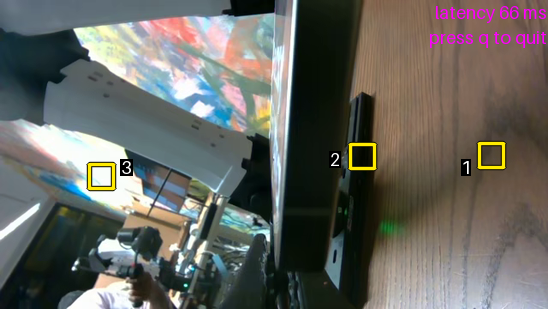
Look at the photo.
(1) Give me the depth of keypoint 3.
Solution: 2.650 m.
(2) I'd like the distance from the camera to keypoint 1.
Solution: 0.227 m.
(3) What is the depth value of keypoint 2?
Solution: 0.391 m.
